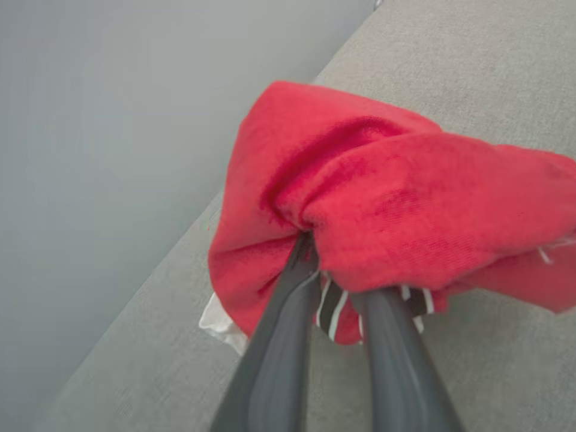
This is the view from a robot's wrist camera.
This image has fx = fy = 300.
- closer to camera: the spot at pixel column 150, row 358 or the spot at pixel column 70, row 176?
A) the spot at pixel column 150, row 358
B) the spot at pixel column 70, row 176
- A
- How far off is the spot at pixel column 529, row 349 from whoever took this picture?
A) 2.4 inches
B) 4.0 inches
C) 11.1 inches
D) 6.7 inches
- D
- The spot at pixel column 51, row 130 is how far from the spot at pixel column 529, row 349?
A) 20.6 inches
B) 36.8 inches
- A
